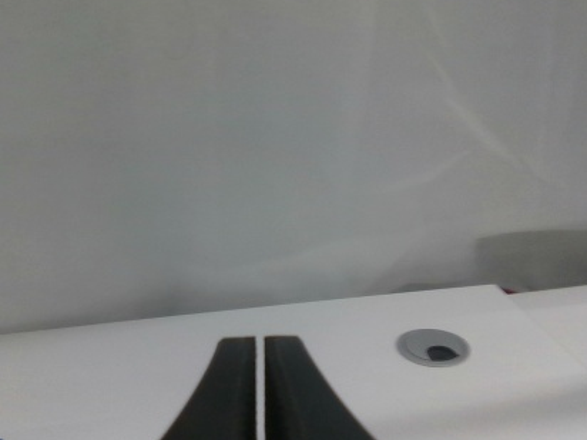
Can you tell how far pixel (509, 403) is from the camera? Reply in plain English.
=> The depth is 46.8cm.
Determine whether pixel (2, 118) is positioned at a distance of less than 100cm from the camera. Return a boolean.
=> True
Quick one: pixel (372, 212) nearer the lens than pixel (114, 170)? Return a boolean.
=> False
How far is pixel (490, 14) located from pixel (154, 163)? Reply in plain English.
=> 33.2cm or so.
